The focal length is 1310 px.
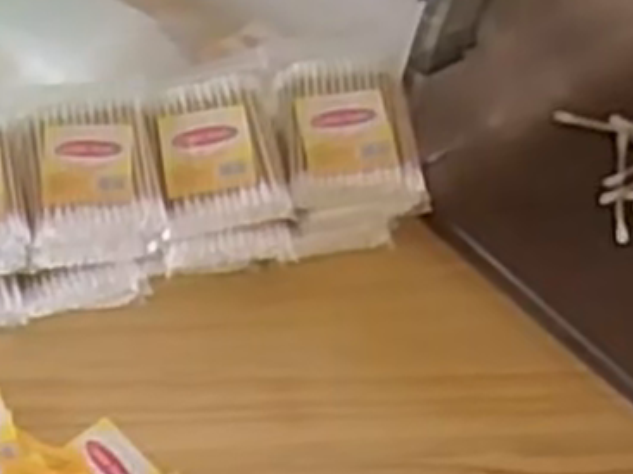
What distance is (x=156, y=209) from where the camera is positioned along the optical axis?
57.0 cm

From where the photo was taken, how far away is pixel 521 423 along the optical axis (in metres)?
0.610

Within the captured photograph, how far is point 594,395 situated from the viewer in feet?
2.064

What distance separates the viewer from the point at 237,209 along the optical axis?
1.896 feet

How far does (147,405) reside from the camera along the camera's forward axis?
0.587 metres

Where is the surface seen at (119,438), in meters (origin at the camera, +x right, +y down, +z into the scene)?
(-0.086, 0.089, 0.572)

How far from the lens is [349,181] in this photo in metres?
0.598

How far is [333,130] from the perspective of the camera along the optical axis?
1.992 ft

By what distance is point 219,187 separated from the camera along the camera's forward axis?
580 mm

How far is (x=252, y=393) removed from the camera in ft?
1.975

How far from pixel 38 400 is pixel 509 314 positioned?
0.230 m

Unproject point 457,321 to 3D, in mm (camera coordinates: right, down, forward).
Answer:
(66, 41, 653)

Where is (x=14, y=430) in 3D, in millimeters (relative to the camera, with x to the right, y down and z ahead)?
(-132, 85, 564)

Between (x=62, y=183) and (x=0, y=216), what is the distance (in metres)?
0.031

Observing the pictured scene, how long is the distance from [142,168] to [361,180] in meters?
0.098
